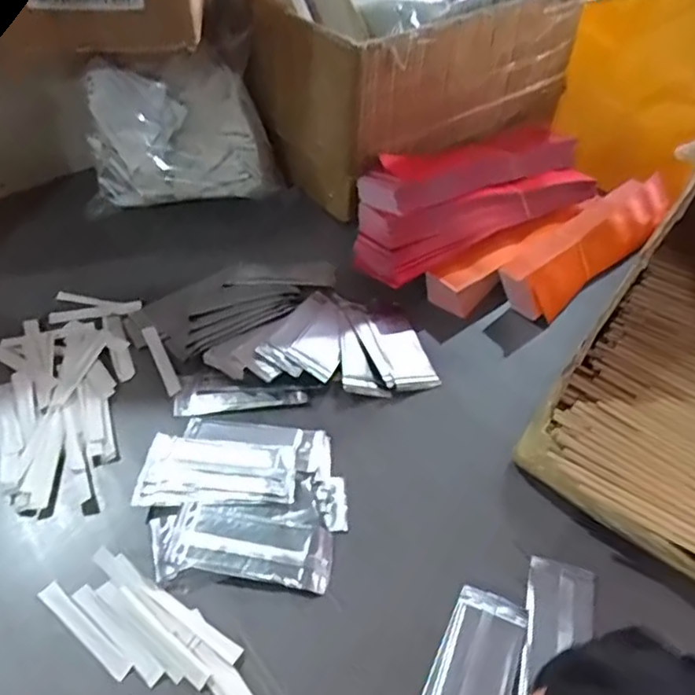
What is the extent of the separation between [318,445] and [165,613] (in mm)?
175

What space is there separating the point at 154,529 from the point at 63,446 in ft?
0.406

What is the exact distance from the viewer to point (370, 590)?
1.510 feet

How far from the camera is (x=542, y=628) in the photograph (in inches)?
17.25

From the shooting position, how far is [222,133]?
727 millimetres

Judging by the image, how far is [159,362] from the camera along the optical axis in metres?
0.599

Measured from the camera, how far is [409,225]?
665 mm

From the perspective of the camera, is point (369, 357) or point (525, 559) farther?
point (369, 357)

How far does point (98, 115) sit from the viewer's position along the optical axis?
0.703 metres

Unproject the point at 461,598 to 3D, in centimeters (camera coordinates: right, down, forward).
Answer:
(8.4, 18.3, 45.2)

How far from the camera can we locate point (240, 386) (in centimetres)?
57.2

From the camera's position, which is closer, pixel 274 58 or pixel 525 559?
pixel 525 559

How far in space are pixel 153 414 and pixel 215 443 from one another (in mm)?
73

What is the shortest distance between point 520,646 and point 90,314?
50.6 centimetres

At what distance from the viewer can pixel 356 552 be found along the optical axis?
0.480 meters

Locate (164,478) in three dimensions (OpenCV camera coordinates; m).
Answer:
(-0.147, 0.105, 0.497)

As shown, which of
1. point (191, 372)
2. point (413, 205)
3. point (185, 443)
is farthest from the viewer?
point (413, 205)

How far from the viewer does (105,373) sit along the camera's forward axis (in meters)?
0.584

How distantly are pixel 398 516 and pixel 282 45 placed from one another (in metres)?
0.532

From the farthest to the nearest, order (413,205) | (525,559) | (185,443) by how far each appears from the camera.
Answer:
(413,205)
(185,443)
(525,559)

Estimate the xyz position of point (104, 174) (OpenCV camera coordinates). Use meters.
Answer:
(-0.283, -0.202, 0.723)

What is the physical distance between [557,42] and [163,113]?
1.725ft

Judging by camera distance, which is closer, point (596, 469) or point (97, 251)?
point (596, 469)
